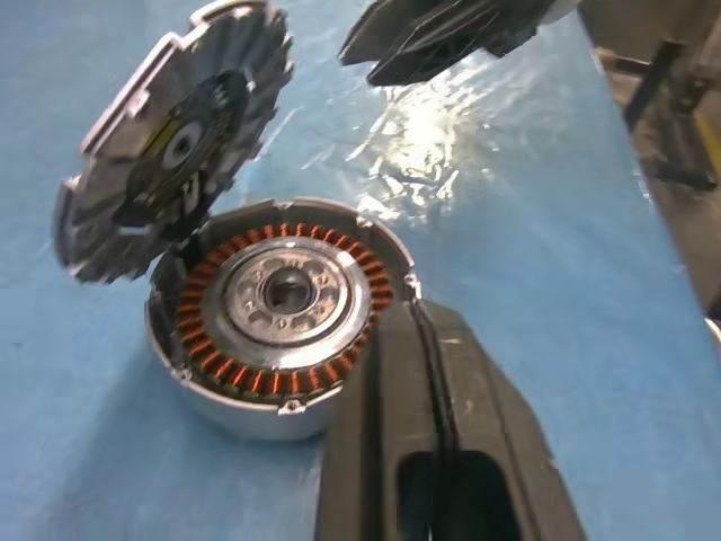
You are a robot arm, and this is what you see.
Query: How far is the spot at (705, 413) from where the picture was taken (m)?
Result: 0.164
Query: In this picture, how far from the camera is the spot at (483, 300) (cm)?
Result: 19.3
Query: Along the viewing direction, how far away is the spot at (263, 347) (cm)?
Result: 14.4
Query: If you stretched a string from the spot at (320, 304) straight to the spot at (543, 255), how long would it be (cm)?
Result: 11.9
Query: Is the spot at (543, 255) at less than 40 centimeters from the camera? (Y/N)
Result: Y
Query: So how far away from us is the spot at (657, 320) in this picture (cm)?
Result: 19.2
